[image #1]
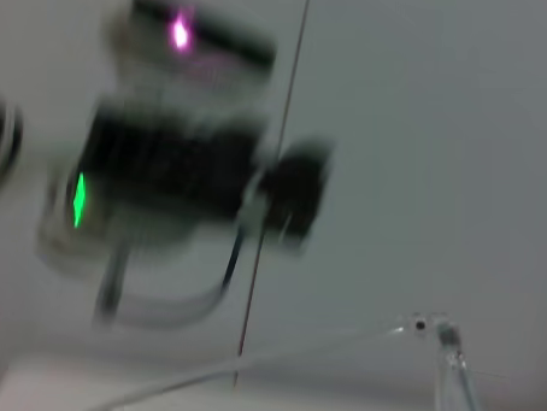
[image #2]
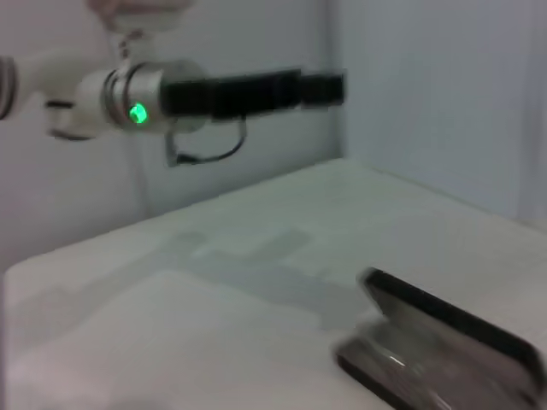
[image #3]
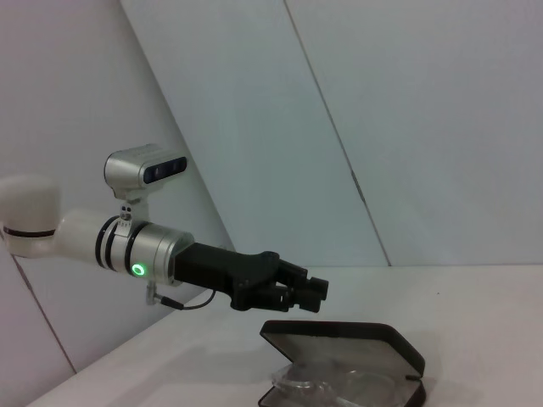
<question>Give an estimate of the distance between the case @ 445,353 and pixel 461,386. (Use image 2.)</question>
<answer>approx. 33 millimetres</answer>
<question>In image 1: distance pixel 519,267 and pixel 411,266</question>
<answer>approx. 97 millimetres</answer>
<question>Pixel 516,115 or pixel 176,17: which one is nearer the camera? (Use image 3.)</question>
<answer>pixel 516,115</answer>
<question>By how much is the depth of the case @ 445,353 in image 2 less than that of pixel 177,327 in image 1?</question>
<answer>200 millimetres</answer>
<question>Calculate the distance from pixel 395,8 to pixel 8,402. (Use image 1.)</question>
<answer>approx. 449 millimetres</answer>
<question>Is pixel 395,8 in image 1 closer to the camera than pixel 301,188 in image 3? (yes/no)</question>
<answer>yes</answer>
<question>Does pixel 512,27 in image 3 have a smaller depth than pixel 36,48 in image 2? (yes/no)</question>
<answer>yes</answer>
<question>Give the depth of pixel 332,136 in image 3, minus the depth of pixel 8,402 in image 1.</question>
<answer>189 millimetres</answer>
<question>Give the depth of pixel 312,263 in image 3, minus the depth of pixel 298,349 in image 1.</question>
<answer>286 millimetres</answer>
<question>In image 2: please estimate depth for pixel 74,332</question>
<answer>approx. 597 millimetres</answer>
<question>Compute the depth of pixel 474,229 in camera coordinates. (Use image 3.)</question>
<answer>approx. 712 millimetres</answer>
